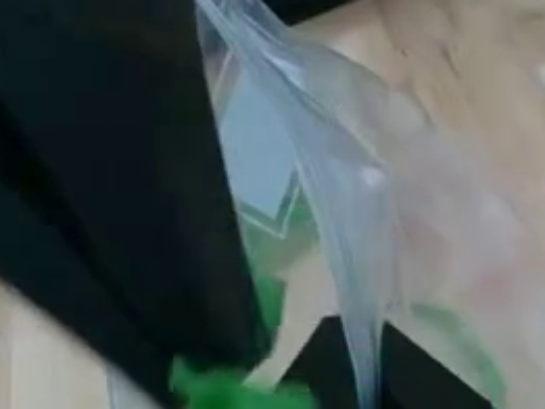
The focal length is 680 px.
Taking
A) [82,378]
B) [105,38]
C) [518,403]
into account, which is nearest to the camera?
[105,38]

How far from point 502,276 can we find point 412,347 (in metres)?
0.188

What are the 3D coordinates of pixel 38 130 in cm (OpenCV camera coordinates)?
(-2.2, -0.7, 6.6)

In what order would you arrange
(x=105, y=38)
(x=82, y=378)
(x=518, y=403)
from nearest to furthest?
(x=105, y=38), (x=518, y=403), (x=82, y=378)

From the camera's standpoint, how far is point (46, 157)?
0.067 metres

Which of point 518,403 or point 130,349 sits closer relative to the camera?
point 130,349

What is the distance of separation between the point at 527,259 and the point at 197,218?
0.727 ft

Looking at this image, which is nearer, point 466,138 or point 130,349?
point 130,349

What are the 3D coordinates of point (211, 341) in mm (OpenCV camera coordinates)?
(-6, 14, 70)

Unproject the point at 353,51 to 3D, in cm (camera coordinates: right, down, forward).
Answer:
(4.3, -8.0, 35.9)

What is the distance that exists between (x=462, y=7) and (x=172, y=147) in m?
0.318

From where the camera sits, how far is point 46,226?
0.068 meters

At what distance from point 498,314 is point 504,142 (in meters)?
0.083

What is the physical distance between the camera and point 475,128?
12.06 inches

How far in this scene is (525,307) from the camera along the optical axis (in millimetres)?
252

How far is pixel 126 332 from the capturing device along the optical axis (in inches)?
2.73

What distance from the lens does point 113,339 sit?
0.069m

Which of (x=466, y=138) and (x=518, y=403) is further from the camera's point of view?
(x=466, y=138)

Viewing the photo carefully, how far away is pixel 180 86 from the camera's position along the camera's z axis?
2.90 inches

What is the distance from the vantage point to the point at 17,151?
7.1 cm

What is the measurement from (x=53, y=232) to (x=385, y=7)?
0.332 meters

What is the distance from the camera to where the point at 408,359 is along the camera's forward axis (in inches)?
3.37
